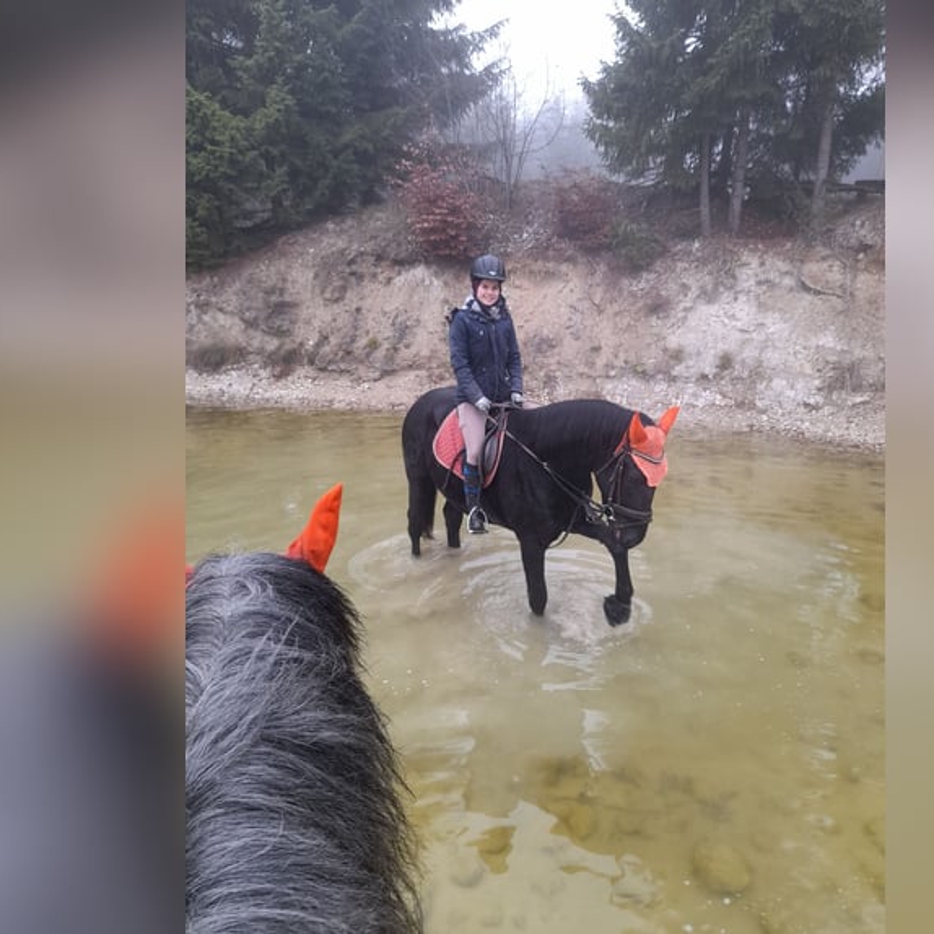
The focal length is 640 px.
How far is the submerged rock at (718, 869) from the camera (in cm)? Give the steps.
Edges: (692, 869), (750, 869)
Actual size ≈ 19.1 cm
Size in pixels = 750 - 692 = 58 px
Depth = focal length * actual size / size in pixels = 640 * 19.1 / 58 = 210.8 cm
